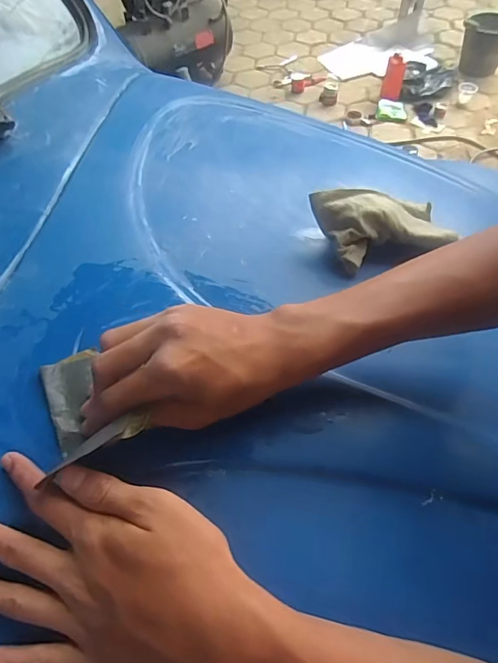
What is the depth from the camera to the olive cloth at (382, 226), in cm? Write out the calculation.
Edges: (322, 233), (456, 233)
Real span across the line of sight ≈ 13.3 cm
Span in the image = 456 - 322 = 134 px
Focal length ≈ 440 px
Distance from the camera = focal length * real span / span in the image = 440 * 13.3 / 134 = 43.7 cm
